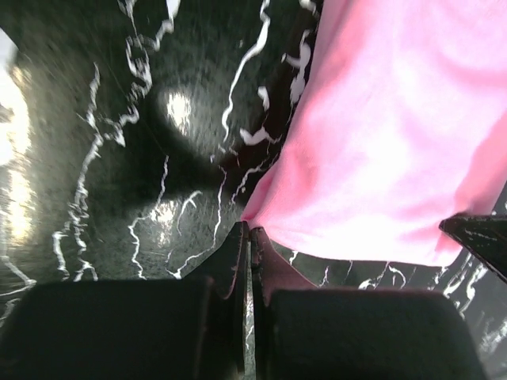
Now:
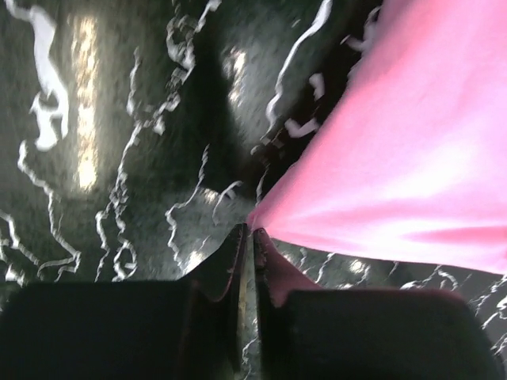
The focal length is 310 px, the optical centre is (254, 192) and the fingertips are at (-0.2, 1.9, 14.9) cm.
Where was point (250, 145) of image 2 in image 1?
[209, 154]
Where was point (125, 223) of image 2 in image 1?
[86, 242]
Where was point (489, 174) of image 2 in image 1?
[422, 168]
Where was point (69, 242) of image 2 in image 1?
[21, 267]
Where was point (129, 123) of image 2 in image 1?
[91, 135]
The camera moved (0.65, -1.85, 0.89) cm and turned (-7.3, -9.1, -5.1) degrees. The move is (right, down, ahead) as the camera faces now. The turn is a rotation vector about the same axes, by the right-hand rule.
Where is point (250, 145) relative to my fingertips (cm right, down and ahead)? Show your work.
In image 1: (209, 154)
Lens distortion: small
With the camera's turn undone = (209, 154) rotated by (7.3, 9.1, 5.1) degrees = (263, 112)
Parallax in y = 112 − 145 = -33 px
Pixels from centre = 112 − 192 = -80 px
Depth = (focal length × move down − pixels from centre × move ahead) / parallax = (310 × (-1.85) − (-80) × 0.89) / (-33) = (-573.5 − (-71.2)) / (-33) = -502.3 / (-33) = 15.2 cm
Right of the camera = (x − centre x) × depth / focal length = (250 − 254) × 15.2 / 310 = -0.2 cm
Down from the camera = (y − centre y) × depth / focal length = (145 − 192) × 15.2 / 310 = -2.3 cm
From the fingertips = (right, down, depth) − fingertips = (-0.2, -2.3, 15.2) − (-0.2, 1.9, 14.9) = (0.0, -4.2, 0.3) cm
Would closing now pinch that exact spot? no
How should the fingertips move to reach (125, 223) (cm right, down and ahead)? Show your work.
In image 1: (86, 242)
Lens distortion: small
With the camera's turn undone = (86, 242) rotated by (7.3, 9.1, 5.1) degrees = (145, 188)
Parallax in y = 188 − 223 = -35 px
Pixels from centre = 188 − 192 = -4 px
Depth = (focal length × move down − pixels from centre × move ahead) / parallax = (310 × (-1.85) − (-4) × 0.89) / (-35) = (-573.5 − (-3.56)) / (-35) = -569.94 / (-35) = 16.3 cm
Right of the camera = (x − centre x) × depth / focal length = (125 − 254) × 16.3 / 310 = -6.8 cm
Down from the camera = (y − centre y) × depth / focal length = (223 − 192) × 16.3 / 310 = 1.6 cm
From the fingertips = (right, down, depth) − fingertips = (-6.8, 1.6, 16.3) − (-0.2, 1.9, 14.9) = (-6.6, -0.3, 1.4) cm
Would closing now pinch that exact spot? no
